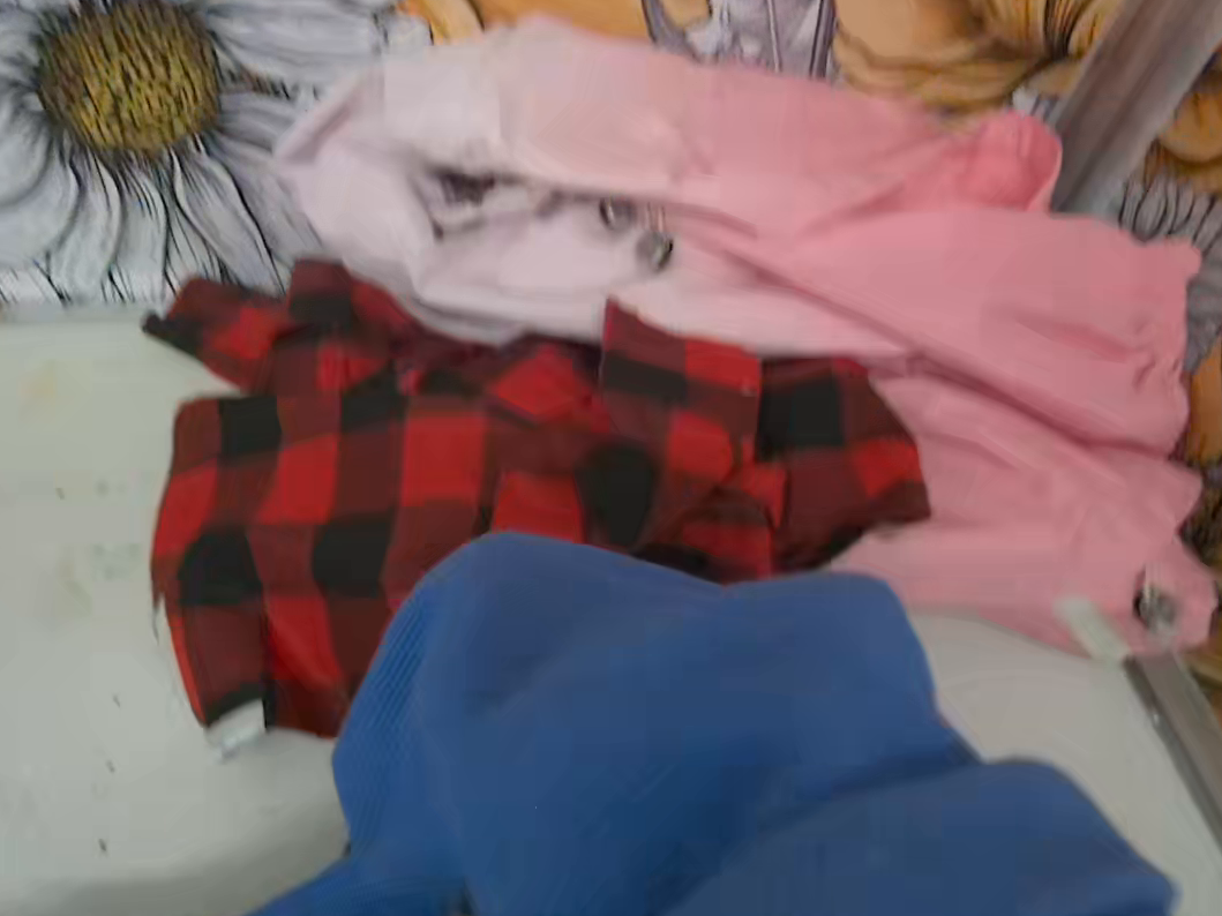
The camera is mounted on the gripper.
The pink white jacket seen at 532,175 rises 17.5 cm from the table.
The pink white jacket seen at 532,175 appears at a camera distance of 34.8 cm.
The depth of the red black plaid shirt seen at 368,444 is 34.2 cm.
